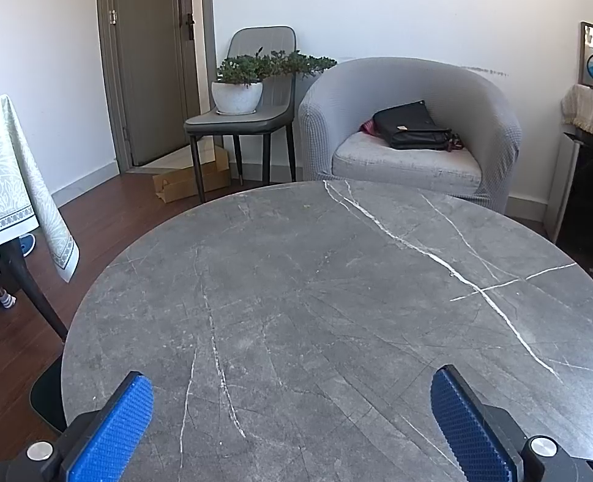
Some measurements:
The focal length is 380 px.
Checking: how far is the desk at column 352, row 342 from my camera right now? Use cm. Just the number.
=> 24.7
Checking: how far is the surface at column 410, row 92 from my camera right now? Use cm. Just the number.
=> 145.1
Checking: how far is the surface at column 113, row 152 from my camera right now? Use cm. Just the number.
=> 230.9
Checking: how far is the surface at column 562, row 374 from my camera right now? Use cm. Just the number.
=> 20.1
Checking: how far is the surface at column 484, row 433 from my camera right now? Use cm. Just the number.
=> 7.1
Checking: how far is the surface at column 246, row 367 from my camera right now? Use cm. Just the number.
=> 23.0
